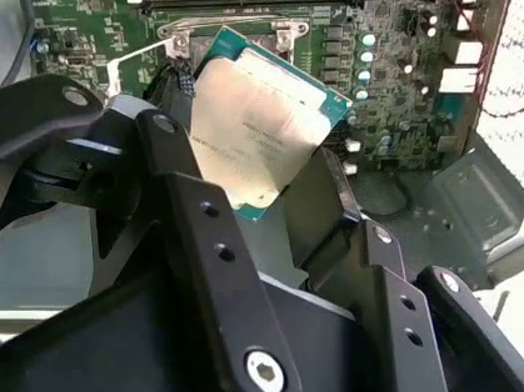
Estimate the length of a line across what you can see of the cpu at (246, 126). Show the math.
Physical size ≈ 4.2 cm
Endpoints: (194, 95), (305, 162)
Size in pixels = sqrt((305 - 194)^2 + (162 - 95)^2) = 130 px
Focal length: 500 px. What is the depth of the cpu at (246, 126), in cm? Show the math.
Distance from the camera = focal length * physical size / size in pixels = 500 * 4.2 / 130 = 16.2 cm
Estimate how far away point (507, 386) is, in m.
0.092
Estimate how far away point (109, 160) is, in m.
0.107
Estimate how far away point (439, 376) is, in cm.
8.2
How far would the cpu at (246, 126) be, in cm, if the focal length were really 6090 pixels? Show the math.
Distance from the camera = focal length * physical size / size in pixels = 6090 * 4.2 / 130 = 196.8 cm
